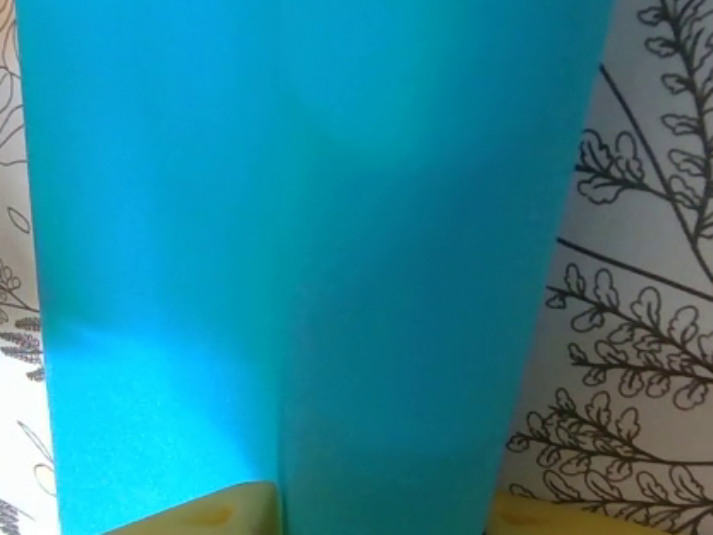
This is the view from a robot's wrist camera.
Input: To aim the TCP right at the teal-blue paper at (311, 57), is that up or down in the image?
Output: Up
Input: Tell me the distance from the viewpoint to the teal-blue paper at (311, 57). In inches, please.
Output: Roughly 2.7 inches
